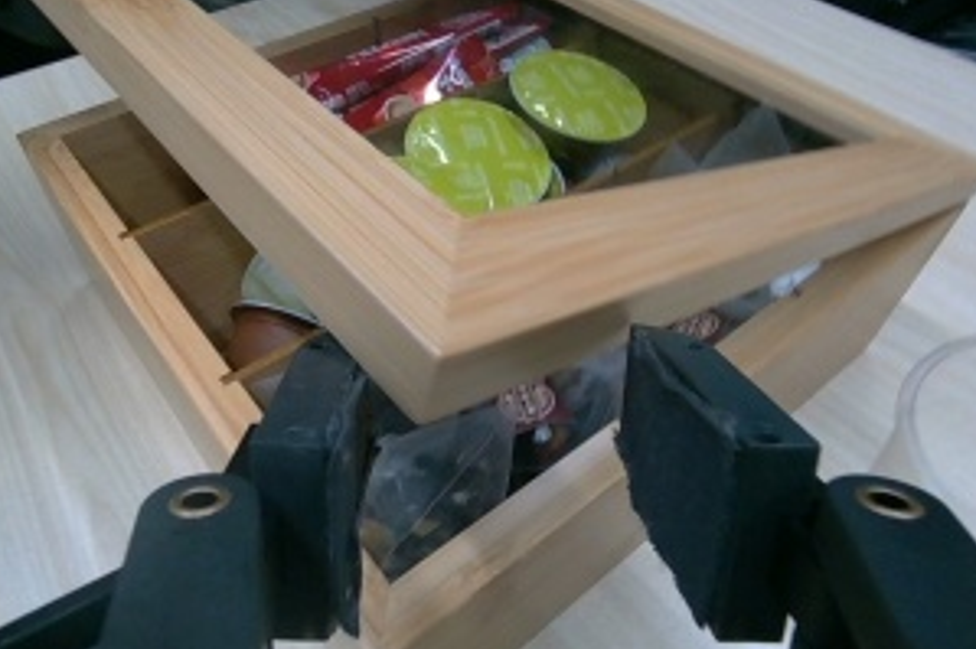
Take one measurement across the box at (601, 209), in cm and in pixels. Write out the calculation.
Real size ≈ 28.5 cm
Opposite edges: (58, 199), (956, 217)
Size in pixels = √((956 − 58)² + (217 − 199)²) = 898 px
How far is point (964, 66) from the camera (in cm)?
42.9
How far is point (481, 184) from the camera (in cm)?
24.0
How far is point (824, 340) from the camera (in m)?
0.212
